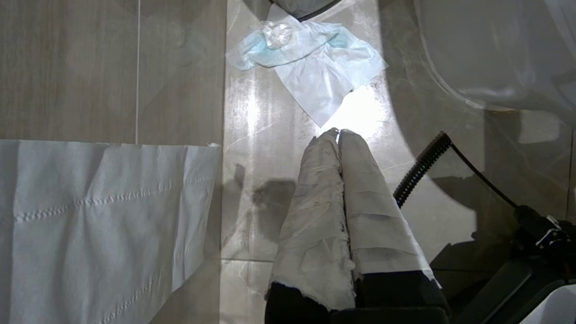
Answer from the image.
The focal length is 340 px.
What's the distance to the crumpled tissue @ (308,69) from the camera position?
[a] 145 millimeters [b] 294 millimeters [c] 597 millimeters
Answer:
[c]
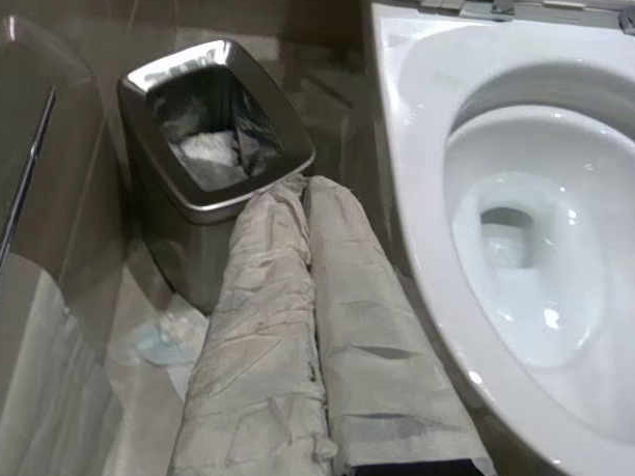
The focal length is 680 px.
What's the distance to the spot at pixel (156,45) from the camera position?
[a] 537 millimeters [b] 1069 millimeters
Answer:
[b]
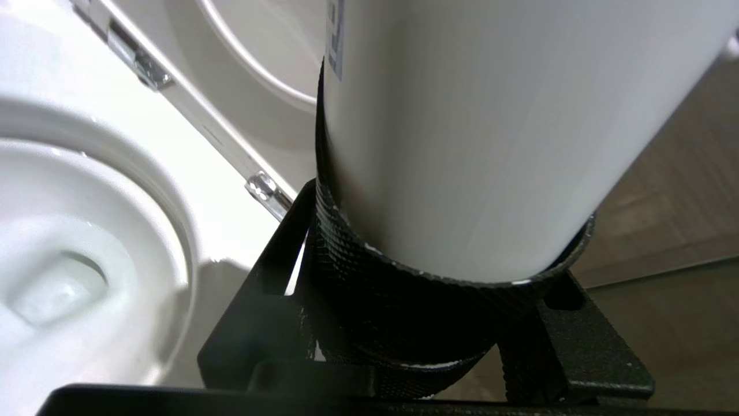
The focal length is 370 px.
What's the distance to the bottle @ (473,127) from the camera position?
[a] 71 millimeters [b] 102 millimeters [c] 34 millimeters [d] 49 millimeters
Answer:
[d]
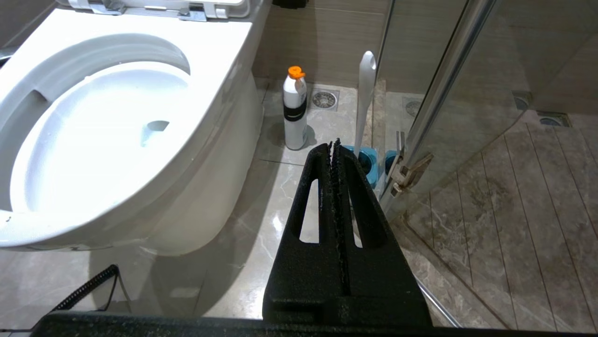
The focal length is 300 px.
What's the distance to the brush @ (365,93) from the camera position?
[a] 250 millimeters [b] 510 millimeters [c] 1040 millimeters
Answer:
[b]
